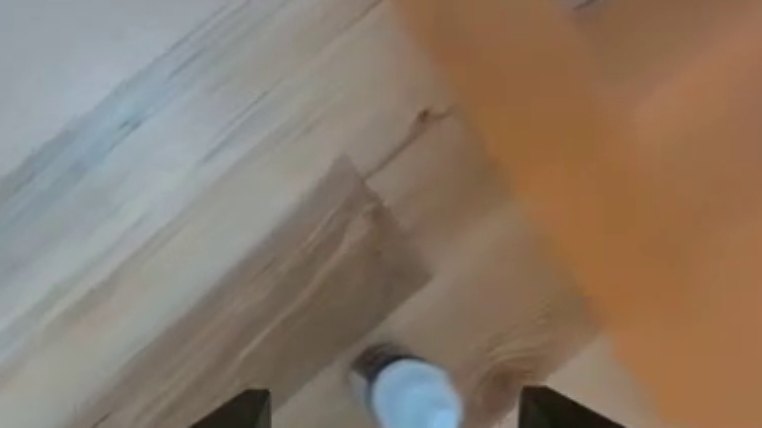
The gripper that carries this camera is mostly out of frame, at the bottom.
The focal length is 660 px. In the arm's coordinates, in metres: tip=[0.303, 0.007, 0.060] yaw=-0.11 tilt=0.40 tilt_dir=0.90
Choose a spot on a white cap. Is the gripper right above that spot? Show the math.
White cap: pixel (414, 402)
Where the gripper would land: (325, 376)
Error right in the picture ~ 0.010 m
Error up in the picture ~ -0.002 m
Picture right, in the arm's axes = (cos(yaw), sin(yaw)) = (cos(-0.11), sin(-0.11)) = (0.994, -0.110)
Picture up, in the arm's axes = (-sin(yaw), cos(yaw)) = (0.110, 0.994)
Move = error right * picture right + error up * picture up = 0.010 * (0.994, -0.110) + (-0.002) * (0.110, 0.994) = (0.010, -0.003) m
New position = tip + move = (0.303, 0.007) + (0.010, -0.003) = (0.313, 0.004) m
Length of the move = sqrt(0.010**2 + (-0.003)**2) = 0.010 m
Lined up (within 0.02 m)? 0.010 < 0.02, so yes
